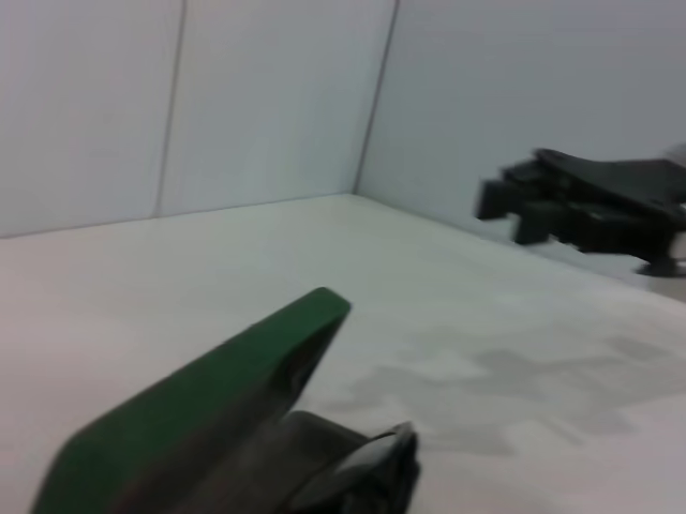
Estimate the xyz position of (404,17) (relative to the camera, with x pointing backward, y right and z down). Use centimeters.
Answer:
(-84.5, 8.8, -31.2)

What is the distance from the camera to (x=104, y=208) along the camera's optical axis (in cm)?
52.4

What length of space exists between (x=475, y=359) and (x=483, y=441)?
0.109 m

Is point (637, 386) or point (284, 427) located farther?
point (637, 386)

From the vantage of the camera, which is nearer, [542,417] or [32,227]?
[542,417]

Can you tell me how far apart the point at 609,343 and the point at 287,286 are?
0.903ft

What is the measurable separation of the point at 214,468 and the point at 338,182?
0.666 m

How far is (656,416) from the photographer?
43.2 centimetres

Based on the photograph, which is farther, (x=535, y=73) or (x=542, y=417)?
(x=535, y=73)

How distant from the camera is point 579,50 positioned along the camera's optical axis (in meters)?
0.752

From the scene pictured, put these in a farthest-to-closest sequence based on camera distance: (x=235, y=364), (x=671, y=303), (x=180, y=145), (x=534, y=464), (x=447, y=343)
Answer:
(x=671, y=303) → (x=180, y=145) → (x=447, y=343) → (x=534, y=464) → (x=235, y=364)

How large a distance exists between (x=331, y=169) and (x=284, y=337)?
632 millimetres

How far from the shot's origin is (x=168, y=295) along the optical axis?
0.436 metres

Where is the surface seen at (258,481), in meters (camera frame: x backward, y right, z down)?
(-0.252, -0.030, 0.085)

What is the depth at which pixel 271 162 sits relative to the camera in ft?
2.332

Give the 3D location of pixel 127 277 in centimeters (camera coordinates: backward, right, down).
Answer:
(-44.7, -14.3, 1.2)

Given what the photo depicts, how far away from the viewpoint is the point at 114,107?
1.635 ft

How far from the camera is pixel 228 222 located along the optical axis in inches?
24.83

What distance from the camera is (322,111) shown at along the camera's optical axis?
0.770 metres

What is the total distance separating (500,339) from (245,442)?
0.970ft

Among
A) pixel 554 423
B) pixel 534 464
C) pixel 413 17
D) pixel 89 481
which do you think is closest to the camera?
pixel 89 481

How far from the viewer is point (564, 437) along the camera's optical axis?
0.374m

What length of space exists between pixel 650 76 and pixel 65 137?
60.5cm
